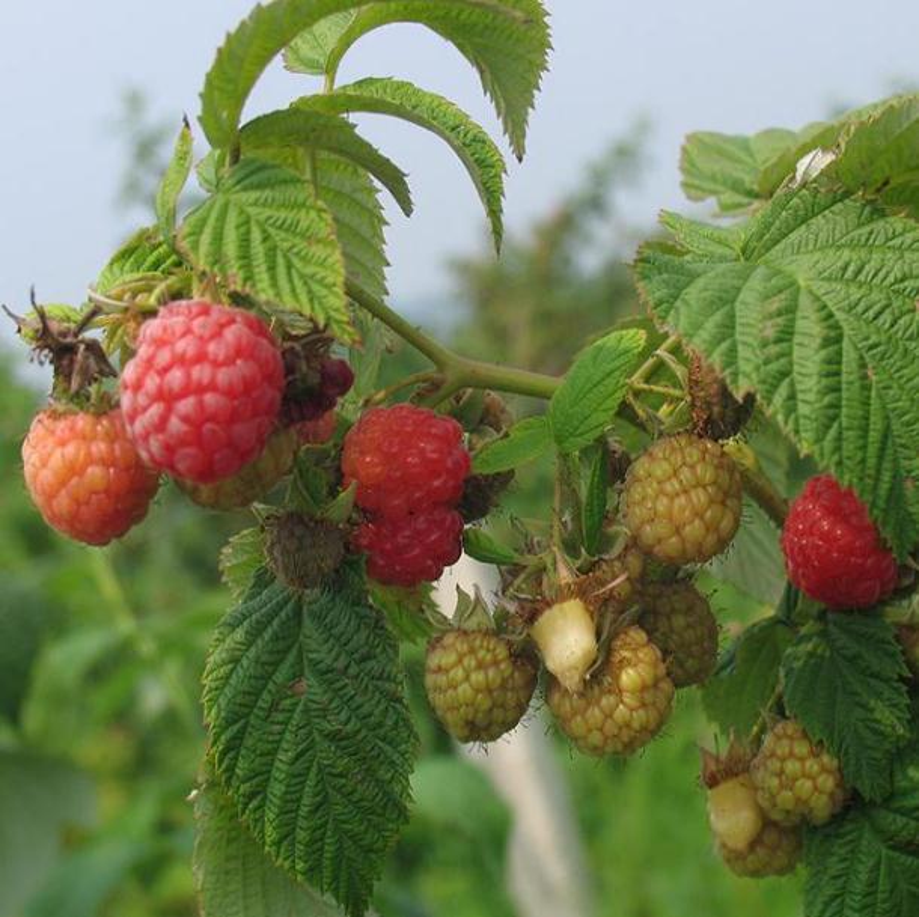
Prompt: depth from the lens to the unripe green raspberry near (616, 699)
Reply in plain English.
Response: Relative to the camera, the unripe green raspberry near (616, 699) sits at a depth of 28.4cm.

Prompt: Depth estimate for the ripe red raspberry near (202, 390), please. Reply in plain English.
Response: The ripe red raspberry near (202, 390) has a depth from the camera of 25.5cm.

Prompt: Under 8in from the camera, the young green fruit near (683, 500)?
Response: No

